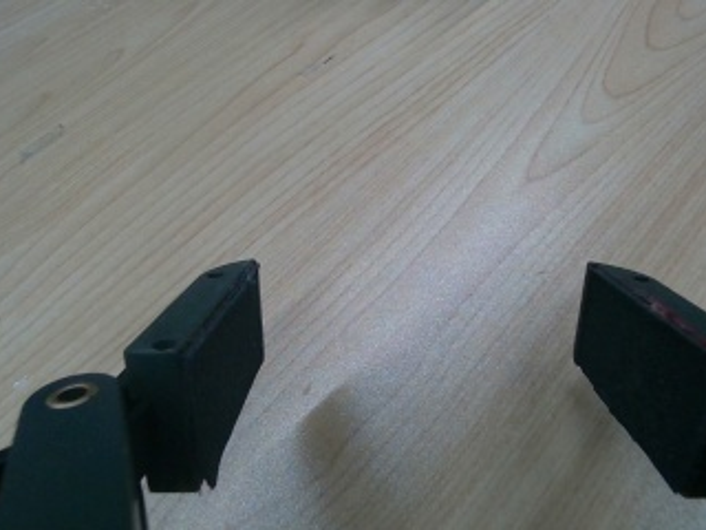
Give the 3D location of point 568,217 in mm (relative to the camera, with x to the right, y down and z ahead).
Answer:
(62, -14, 134)

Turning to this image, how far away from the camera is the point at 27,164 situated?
20.8 centimetres

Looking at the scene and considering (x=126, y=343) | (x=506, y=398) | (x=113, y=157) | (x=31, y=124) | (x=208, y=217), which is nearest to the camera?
(x=506, y=398)

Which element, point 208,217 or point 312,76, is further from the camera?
point 312,76

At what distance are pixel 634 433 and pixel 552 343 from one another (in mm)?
40

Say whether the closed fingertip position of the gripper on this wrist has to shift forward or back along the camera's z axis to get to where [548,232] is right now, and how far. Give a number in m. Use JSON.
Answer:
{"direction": "forward", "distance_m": 0.020}

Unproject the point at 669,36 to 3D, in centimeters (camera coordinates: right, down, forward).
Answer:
(11.3, -8.2, 16.5)

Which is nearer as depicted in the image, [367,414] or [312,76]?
[367,414]

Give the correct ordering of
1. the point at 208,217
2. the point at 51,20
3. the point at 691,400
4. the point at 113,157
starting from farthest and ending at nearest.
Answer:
the point at 51,20
the point at 113,157
the point at 208,217
the point at 691,400

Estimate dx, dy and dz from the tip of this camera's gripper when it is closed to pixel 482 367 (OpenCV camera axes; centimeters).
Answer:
(1.7, 1.8, 0.4)

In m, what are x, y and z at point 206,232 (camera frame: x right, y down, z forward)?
(-0.049, -0.011, 0.163)

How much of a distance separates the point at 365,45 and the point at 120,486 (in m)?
0.196

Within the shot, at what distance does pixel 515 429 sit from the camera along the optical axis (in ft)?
0.352

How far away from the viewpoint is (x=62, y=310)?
0.157 m

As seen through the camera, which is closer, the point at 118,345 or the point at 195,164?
the point at 118,345

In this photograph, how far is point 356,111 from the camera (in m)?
0.181

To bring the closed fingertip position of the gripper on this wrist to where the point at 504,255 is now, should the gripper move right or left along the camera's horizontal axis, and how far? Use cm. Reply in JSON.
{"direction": "right", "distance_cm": 2.8}

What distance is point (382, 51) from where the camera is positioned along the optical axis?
0.199 m

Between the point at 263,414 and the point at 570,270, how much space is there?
8.9 cm

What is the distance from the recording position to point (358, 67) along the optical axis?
0.197 m

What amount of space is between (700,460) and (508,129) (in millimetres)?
119

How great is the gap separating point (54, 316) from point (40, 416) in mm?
110

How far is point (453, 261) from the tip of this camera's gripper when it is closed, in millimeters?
27

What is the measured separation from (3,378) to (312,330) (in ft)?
0.314

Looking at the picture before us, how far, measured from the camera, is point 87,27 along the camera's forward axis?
273mm

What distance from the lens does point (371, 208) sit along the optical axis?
0.499ft

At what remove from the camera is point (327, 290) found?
13.9cm
